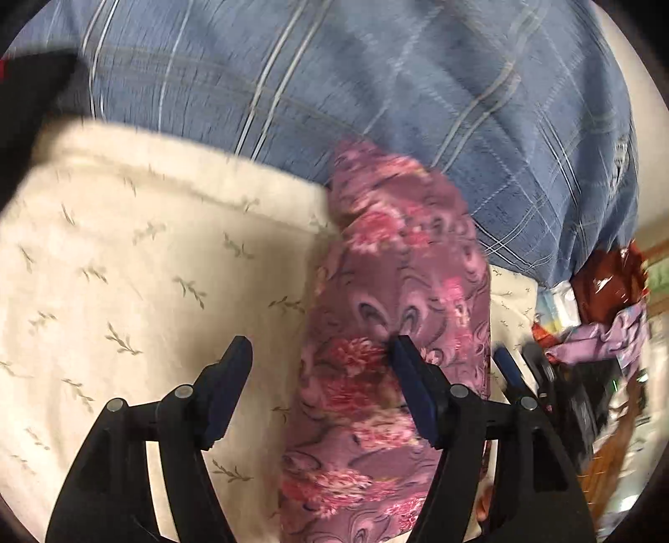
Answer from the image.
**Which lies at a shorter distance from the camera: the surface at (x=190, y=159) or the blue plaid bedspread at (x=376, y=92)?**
The blue plaid bedspread at (x=376, y=92).

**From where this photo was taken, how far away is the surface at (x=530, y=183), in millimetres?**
190 mm.

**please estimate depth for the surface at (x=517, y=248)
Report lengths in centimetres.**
27.4 cm.

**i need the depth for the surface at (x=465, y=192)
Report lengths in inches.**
8.3 in.

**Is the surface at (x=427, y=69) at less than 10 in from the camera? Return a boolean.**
True

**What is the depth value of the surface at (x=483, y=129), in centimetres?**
15.7 cm.

